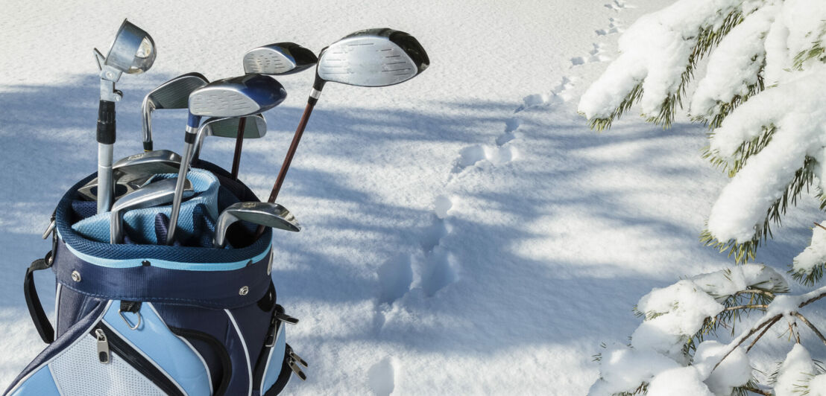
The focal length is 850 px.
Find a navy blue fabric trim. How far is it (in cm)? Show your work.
Location: (162, 282)
Endpoints: (55, 275), (267, 289)
Size in pixels = sqrt((267 - 55)**2 + (289 - 275)**2) = 212 px
Actual size ~ 24.8 cm
Distance = focal length * actual size / size in pixels = 850 * 24.8 / 212 = 99.4 cm
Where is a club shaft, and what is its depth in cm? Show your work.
Location: (291, 152)
Endpoints: (255, 237), (316, 91)
Size in pixels = sqrt((316 - 255)**2 + (237 - 91)**2) = 158 px
Actual size ~ 19.8 cm
Distance = focal length * actual size / size in pixels = 850 * 19.8 / 158 = 106.5 cm
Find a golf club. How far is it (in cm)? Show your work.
Location: (359, 71)
Endpoints: (257, 233), (402, 31)
Size in pixels = sqrt((402 - 257)**2 + (233 - 31)**2) = 249 px
Actual size ~ 28.0 cm
Distance = focal length * actual size / size in pixels = 850 * 28.0 / 249 = 95.6 cm
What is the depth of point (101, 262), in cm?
97.8
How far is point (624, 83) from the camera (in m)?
0.983
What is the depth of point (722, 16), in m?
0.950
